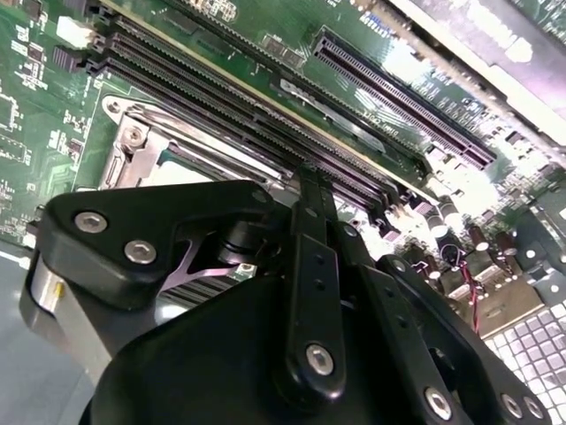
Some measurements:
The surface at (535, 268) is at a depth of 16.7 cm.
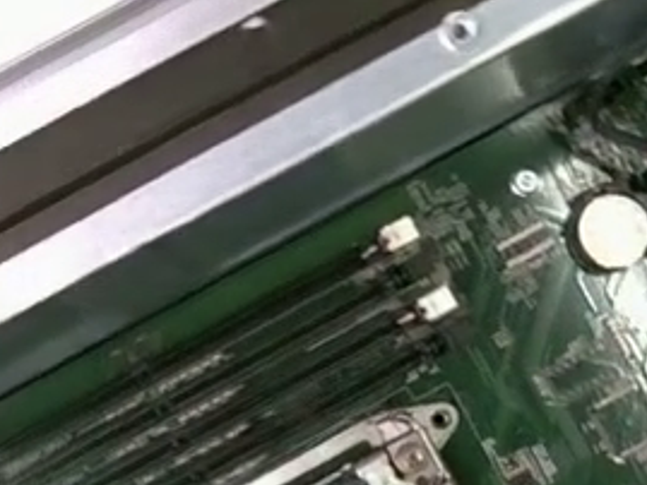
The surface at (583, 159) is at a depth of 27.1 cm.
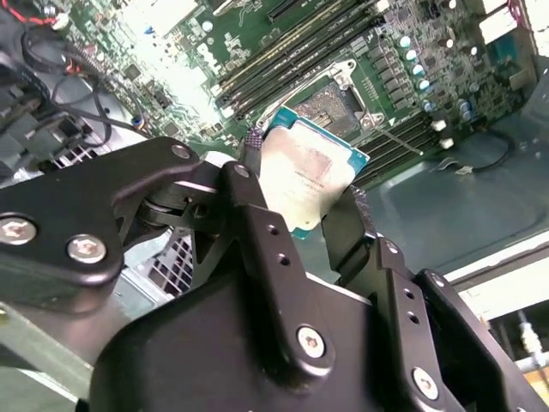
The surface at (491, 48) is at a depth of 27.8 cm.
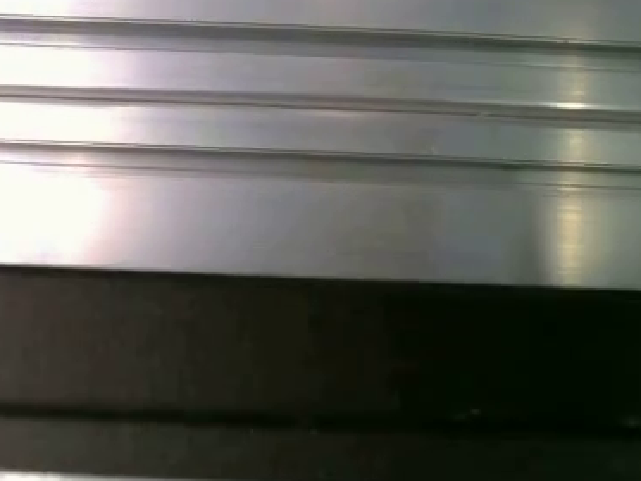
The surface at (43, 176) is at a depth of 22.3 cm.
